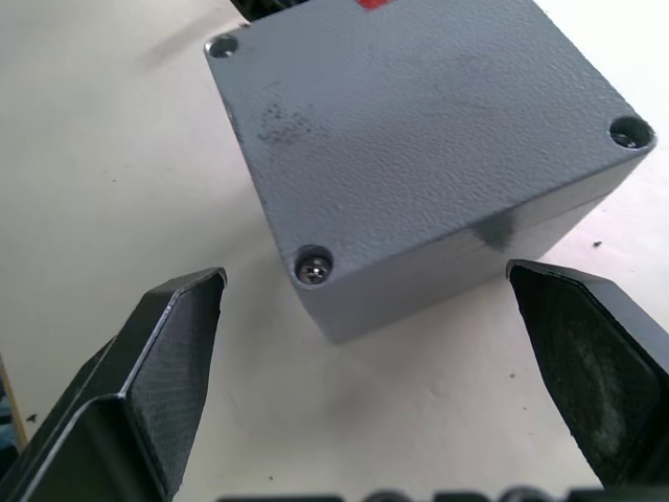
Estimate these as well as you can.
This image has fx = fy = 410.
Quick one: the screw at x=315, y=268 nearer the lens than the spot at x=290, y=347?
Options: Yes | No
Yes
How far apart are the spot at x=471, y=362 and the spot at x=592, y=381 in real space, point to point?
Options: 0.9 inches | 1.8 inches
1.8 inches
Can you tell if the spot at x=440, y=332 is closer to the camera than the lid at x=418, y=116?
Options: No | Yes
No
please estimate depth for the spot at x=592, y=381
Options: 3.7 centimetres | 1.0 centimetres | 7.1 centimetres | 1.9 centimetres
7.1 centimetres
